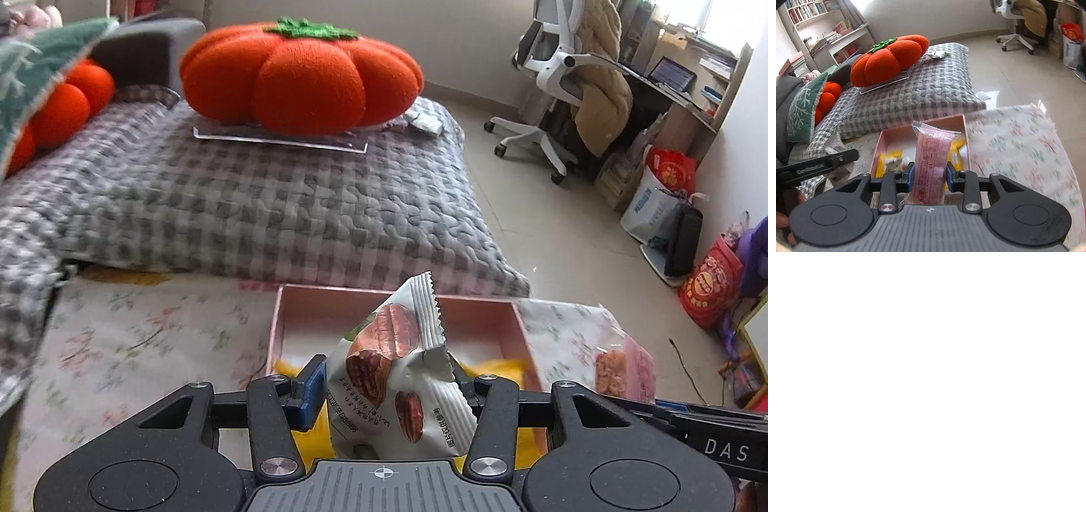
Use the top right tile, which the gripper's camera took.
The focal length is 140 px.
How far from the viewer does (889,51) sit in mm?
456

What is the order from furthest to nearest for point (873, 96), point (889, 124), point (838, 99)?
point (838, 99) → point (873, 96) → point (889, 124)

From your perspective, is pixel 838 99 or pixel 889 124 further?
pixel 838 99

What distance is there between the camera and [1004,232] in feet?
0.12

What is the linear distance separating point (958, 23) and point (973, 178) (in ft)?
7.44

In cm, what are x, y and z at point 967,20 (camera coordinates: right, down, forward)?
(55.4, -162.5, 158.6)

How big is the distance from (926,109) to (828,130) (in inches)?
18.62

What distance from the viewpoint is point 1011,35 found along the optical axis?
1.23 meters

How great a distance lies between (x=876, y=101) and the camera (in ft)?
1.64

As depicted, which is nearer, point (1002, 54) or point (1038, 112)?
point (1038, 112)

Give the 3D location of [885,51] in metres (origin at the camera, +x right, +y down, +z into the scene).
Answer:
(-0.167, -0.301, 0.459)

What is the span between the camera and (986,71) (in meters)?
1.10

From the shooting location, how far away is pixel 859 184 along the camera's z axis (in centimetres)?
7.3

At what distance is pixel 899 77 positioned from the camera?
1.691 ft

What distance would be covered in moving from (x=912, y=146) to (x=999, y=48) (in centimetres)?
163.8

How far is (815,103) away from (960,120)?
27.33 inches

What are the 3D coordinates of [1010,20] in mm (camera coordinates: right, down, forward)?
(1159, -1604, 1351)

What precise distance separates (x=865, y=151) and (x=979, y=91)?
0.86 meters

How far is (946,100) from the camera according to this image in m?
0.41

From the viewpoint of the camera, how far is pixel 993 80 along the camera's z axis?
39.78 inches

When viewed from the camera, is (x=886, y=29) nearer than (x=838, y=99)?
No

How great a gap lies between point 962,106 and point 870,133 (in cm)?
34.5

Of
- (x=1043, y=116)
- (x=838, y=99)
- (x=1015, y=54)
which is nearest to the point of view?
(x=1043, y=116)
